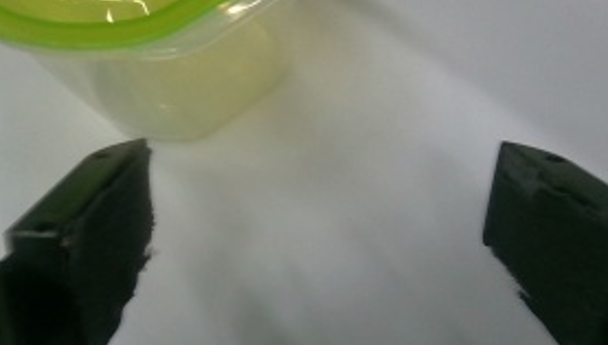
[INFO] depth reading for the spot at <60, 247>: 6.2 centimetres
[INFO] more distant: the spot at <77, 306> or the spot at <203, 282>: The spot at <203, 282>
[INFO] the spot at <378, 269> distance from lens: 13.3 centimetres
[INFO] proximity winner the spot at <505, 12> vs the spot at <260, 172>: The spot at <260, 172>
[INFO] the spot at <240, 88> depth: 16.7 centimetres
